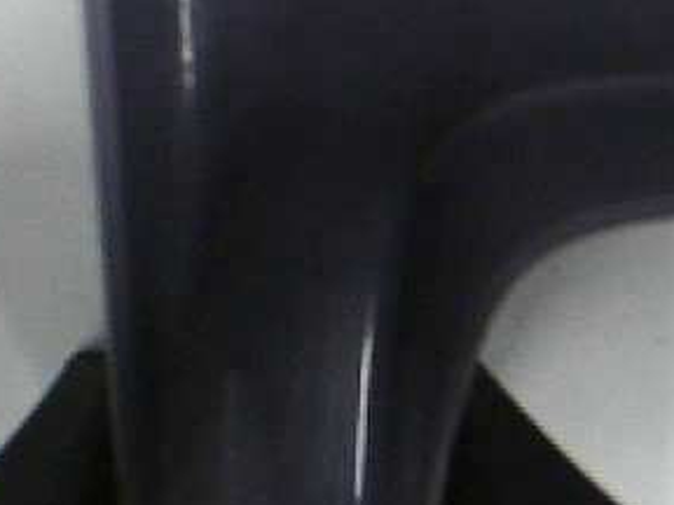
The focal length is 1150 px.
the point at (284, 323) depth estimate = 130 mm
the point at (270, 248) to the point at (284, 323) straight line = 9 mm
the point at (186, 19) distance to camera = 117 mm
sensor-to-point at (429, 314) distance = 134 mm
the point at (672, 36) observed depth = 123 mm
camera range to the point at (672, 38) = 123 mm
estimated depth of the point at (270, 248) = 127 mm
